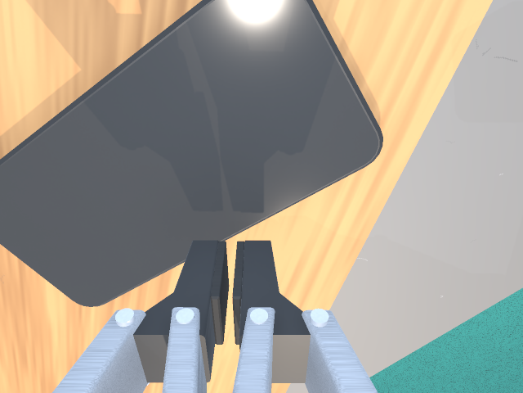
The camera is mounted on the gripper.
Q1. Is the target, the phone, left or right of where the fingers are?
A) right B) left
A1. B

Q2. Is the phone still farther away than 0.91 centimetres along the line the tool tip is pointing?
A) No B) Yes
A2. B

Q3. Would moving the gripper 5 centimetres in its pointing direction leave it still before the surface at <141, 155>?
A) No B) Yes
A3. A

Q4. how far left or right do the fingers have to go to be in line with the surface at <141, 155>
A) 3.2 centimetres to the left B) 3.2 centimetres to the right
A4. A

